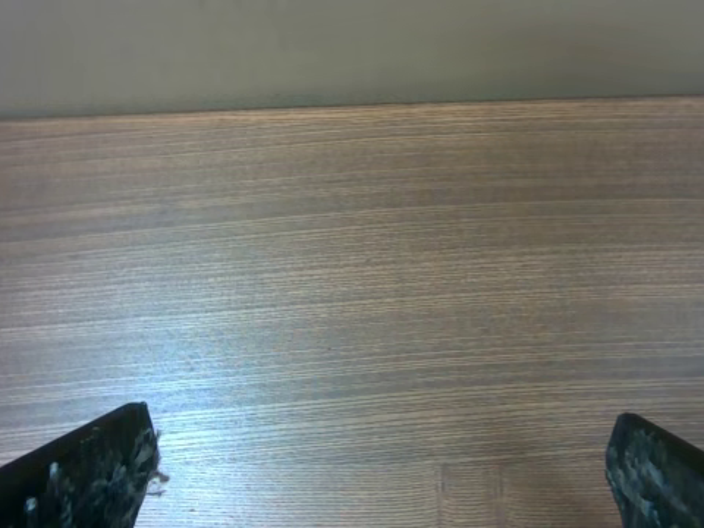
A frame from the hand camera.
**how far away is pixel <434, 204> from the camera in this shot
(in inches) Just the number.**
14.5

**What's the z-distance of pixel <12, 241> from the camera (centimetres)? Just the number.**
39.8

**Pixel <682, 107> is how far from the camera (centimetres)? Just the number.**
37.5

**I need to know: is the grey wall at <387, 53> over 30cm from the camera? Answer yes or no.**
Yes

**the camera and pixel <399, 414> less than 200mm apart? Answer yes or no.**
No

